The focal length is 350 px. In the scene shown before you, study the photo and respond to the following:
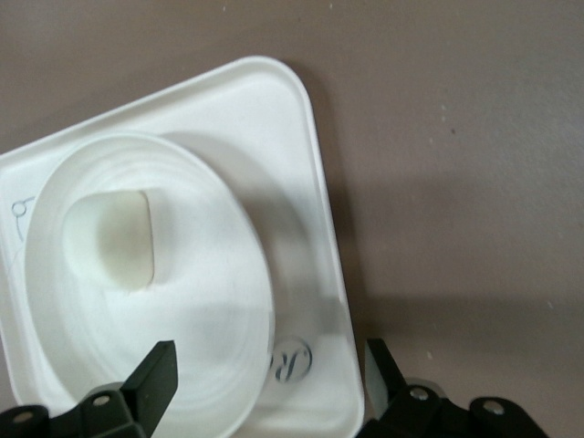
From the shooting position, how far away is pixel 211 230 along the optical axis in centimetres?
21.6

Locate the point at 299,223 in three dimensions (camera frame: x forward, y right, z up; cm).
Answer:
(19.3, 0.3, -0.1)

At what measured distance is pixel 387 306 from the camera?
7.13 inches

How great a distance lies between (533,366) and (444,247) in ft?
0.212

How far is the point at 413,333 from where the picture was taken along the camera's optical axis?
17.7 centimetres

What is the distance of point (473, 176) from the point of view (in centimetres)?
16.0

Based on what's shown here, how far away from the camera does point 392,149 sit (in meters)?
0.172

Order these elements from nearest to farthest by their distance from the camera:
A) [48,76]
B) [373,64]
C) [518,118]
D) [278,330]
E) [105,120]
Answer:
[518,118] < [373,64] < [278,330] < [105,120] < [48,76]

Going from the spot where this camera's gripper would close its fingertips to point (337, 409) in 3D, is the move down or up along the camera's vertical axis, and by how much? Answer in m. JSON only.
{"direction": "down", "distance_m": 0.045}

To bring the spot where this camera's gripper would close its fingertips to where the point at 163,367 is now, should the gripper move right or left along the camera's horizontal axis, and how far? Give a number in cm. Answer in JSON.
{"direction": "left", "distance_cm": 4.0}

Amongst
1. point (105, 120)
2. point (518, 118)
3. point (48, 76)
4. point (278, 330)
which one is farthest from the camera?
point (48, 76)

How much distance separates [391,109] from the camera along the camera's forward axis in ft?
0.562

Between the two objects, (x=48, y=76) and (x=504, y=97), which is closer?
(x=504, y=97)

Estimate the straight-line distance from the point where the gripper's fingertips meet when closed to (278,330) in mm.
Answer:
42

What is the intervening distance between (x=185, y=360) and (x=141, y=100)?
0.172m

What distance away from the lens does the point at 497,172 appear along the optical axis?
6.14 inches

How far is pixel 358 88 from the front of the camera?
0.176 m

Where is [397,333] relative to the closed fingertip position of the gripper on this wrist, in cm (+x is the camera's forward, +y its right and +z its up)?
(1.7, 6.4, 0.2)

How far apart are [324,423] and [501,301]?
0.116 meters

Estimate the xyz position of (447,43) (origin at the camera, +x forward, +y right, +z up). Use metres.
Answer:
(0.159, 0.070, 0.081)

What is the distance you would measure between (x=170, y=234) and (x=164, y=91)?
0.089m

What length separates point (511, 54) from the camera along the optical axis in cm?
15.0

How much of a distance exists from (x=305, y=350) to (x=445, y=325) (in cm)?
7.7

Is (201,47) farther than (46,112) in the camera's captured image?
No

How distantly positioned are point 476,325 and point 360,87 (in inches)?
5.04

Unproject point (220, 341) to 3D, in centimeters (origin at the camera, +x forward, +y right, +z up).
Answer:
(22.2, -4.7, -7.6)
